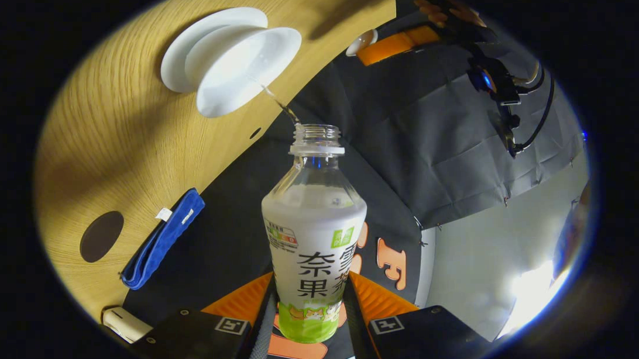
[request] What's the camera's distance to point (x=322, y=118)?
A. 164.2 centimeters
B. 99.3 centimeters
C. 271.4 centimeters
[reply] B
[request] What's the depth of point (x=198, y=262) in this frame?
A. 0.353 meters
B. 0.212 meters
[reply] A
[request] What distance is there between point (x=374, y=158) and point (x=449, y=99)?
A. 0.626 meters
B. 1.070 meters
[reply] A
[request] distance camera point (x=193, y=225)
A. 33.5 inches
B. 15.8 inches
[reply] B
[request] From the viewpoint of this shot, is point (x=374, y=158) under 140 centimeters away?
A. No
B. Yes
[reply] B
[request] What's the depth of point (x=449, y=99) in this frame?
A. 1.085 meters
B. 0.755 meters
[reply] B
